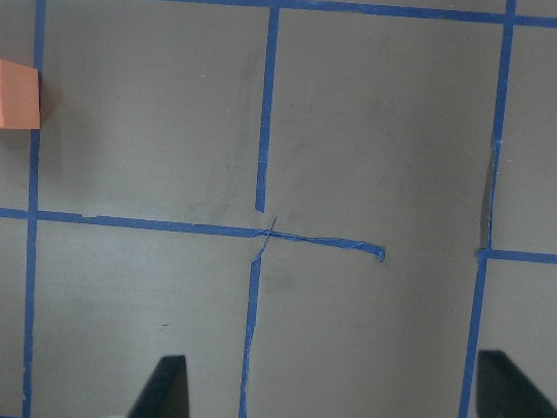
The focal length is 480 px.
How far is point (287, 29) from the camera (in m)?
0.48
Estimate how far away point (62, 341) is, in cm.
52.0
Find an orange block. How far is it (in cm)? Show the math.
Pixel: (1, 88)
Edge pixels: (2, 60), (2, 127)
Size in pixels = 127 - 60 = 67 px
Actual size ~ 6.2 cm
Distance = focal length * actual size / size in pixels = 480 * 6.2 / 67 = 44.4 cm
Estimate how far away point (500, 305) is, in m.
0.50
